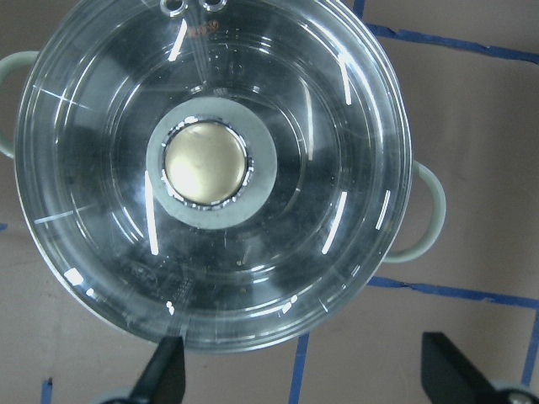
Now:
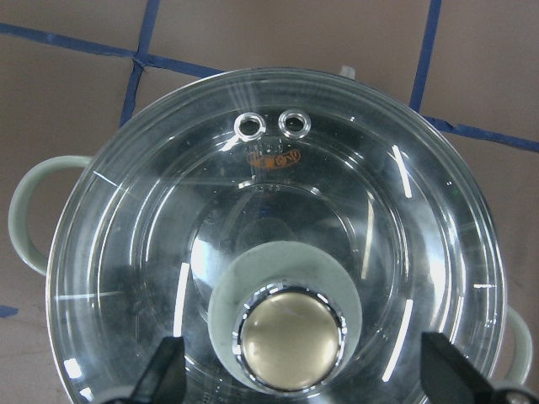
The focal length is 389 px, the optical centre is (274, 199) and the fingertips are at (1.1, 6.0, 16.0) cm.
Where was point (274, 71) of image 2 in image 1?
out of view
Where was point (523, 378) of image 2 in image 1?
[428, 245]
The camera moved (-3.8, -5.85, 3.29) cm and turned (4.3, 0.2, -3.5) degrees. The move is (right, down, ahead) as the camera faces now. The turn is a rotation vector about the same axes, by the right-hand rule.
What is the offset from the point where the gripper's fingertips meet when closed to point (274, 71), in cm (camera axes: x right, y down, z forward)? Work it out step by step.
Match in image 1: out of view, so can't triangulate
Depth by eye ~ 19.9 cm
Right of the camera = (x - centre x) * depth / focal length = (274 - 274) * 19.9 / 389 = 0.0 cm
Down from the camera = (y - centre y) * depth / focal length = (71 - 199) * 19.9 / 389 = -6.5 cm
From the fingertips = (right, down, depth) - fingertips = (0.0, -6.5, 19.9) - (1.1, 6.0, 16.0) = (-1.1, -12.5, 3.9) cm
If I closed now, would that point be between the fingertips? no
